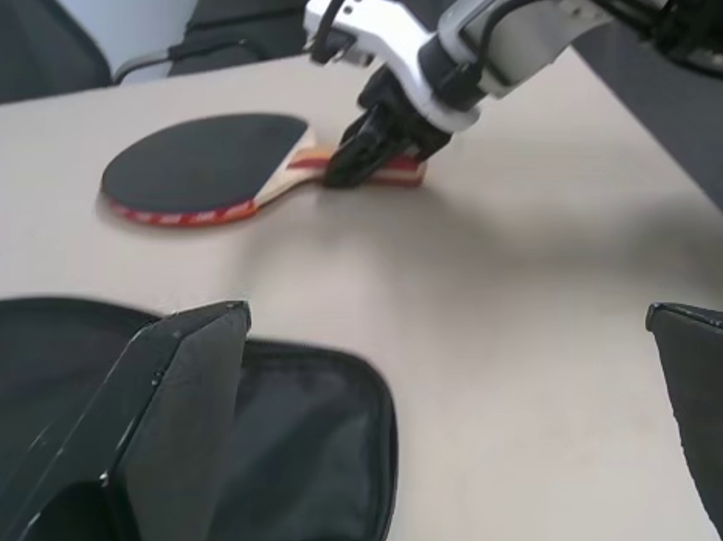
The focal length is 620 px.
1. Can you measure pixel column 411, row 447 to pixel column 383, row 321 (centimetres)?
Just about 8.1 centimetres.
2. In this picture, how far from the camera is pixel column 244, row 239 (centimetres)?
Somewhere near 41.4 centimetres.
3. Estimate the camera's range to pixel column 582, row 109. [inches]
18.5 inches from the camera.
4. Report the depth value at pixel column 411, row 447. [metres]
It's about 0.268 metres away.
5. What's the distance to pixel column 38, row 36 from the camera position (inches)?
I'd say 41.4 inches.
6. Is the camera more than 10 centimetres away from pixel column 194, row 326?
no
